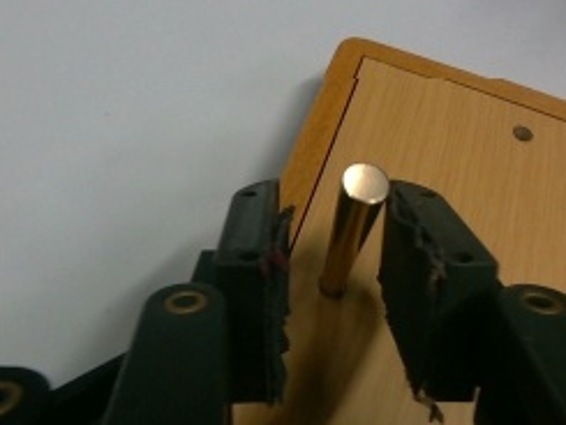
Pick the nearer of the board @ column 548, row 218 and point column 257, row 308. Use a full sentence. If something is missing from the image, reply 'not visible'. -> Of the board @ column 548, row 218 and point column 257, row 308, the camera is closer to point column 257, row 308.
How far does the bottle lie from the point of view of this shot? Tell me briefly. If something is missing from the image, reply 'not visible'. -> not visible
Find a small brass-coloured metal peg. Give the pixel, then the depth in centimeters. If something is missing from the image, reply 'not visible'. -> column 354, row 227, 8.5 centimeters
